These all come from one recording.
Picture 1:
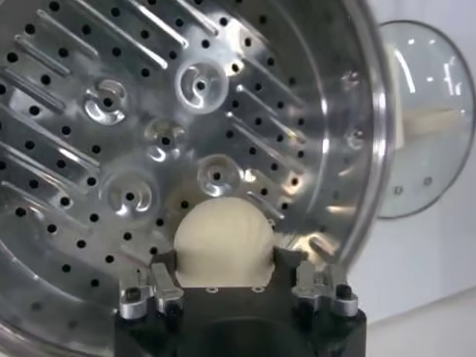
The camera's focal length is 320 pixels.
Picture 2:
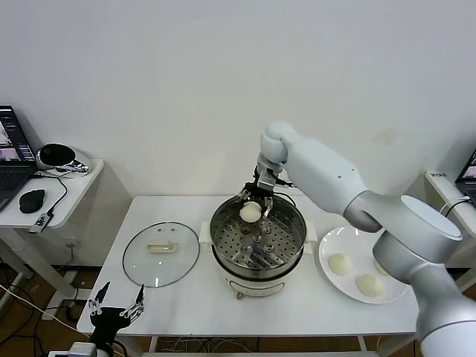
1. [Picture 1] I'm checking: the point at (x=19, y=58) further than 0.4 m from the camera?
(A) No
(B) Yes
(A)
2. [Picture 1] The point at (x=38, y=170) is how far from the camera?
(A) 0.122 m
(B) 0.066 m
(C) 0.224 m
(C)
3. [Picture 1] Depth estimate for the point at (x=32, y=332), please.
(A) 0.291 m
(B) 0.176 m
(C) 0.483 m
(B)
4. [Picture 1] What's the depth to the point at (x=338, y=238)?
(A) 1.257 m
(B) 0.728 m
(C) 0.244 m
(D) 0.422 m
(C)
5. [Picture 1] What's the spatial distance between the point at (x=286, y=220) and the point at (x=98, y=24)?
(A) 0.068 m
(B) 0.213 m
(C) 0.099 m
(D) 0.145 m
(B)
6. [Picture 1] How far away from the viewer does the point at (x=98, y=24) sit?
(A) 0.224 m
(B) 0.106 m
(A)
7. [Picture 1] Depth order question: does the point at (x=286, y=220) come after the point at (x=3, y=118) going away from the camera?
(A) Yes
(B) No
(A)
